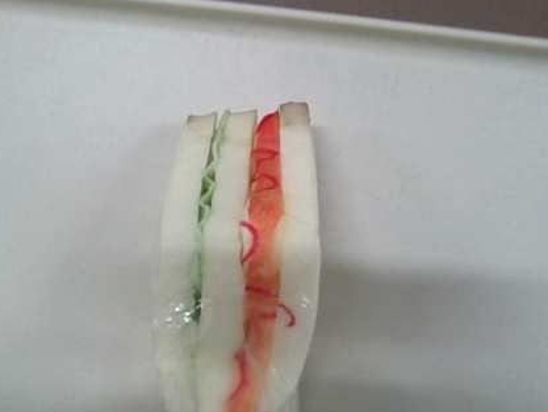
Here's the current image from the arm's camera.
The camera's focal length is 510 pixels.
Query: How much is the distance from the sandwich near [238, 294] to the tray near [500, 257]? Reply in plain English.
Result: The vector from the sandwich near [238, 294] to the tray near [500, 257] has a length of 140 mm.
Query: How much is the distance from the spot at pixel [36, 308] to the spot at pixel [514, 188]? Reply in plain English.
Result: The vector from the spot at pixel [36, 308] to the spot at pixel [514, 188] has a length of 217 mm.
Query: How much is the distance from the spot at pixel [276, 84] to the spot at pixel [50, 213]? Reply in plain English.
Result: The vector from the spot at pixel [276, 84] to the spot at pixel [50, 213] has a length of 112 mm.
